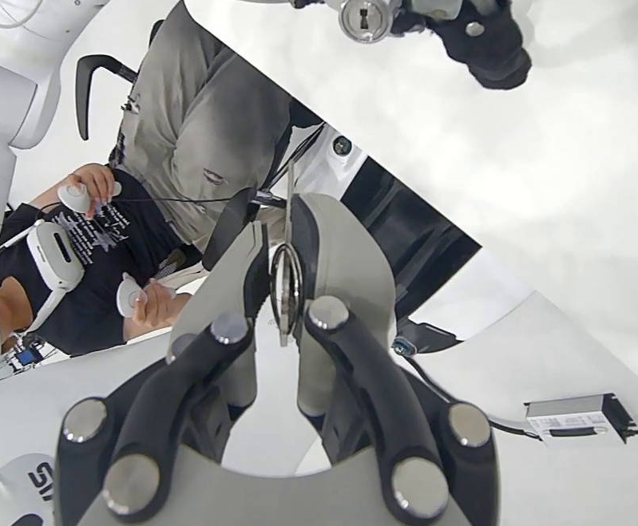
> distance from camera to the point at [449, 343]?
A) 1.01 meters
B) 0.46 meters
C) 0.21 meters
D) 0.10 meters
A)
> Report the depth value at the point at [152, 417].
A) 0.22 meters
B) 0.07 meters
C) 0.12 meters
B)
> how far the point at [242, 298] from the point at [449, 343]
A) 0.48 meters
B) 0.24 meters
C) 1.00 meters
C)
> Distance of the point at [523, 215] from the lens?
A) 0.23 meters
B) 0.44 meters
B)
